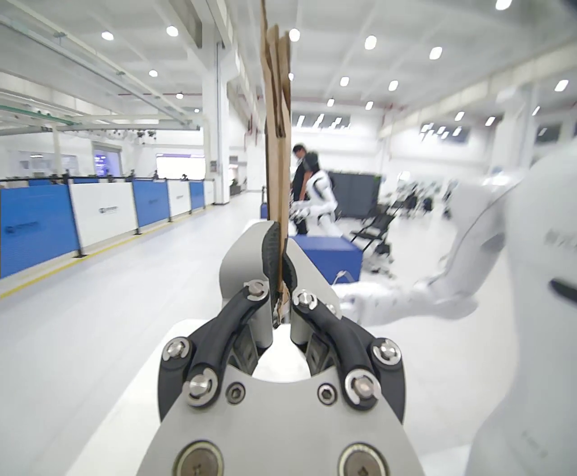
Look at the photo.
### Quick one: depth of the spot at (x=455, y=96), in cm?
672

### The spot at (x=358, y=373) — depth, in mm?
63

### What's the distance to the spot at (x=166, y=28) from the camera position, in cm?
458

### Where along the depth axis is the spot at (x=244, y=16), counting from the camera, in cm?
542

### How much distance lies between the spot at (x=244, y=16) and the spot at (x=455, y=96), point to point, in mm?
7034

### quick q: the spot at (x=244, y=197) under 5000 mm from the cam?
no

